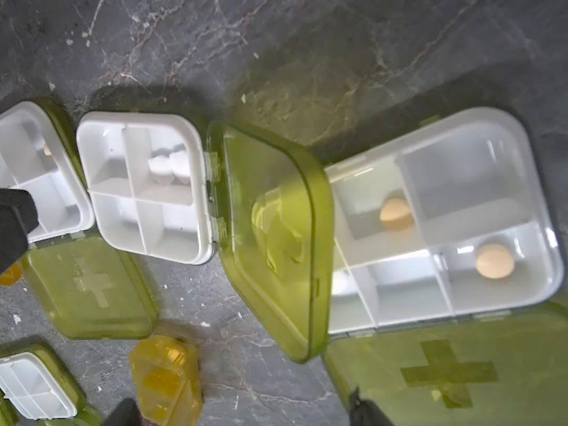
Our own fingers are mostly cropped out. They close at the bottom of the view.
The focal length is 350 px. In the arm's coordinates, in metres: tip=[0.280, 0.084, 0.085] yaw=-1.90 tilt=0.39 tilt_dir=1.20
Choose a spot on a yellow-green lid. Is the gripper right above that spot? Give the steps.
Yellow-green lid: at (484, 389)
Going straight down, the gripper lands at: (322, 255)
Offset right in the picture ≈ 0.076 m
Offset up in the picture ≈ -0.043 m
Picture right, in the arm's axes = (cos(yaw), sin(yaw)) = (cos(-1.90), sin(-1.90)) = (-0.323, -0.946)
Picture up, in the arm's axes = (-sin(yaw), cos(yaw)) = (0.946, -0.323)
Move = offset right * picture right + offset up * picture up = 0.076 * (-0.323, -0.946) + (-0.043) * (0.946, -0.323) = (-0.065, -0.058) m
Target = tip + move = (0.280, 0.084) + (-0.065, -0.058) = (0.215, 0.026) m
Length of the move = sqrt((-0.065)^2 + (-0.058)^2) = 0.087 m
Lined up (within 0.02 m)? 0.087 >= 0.02, so no
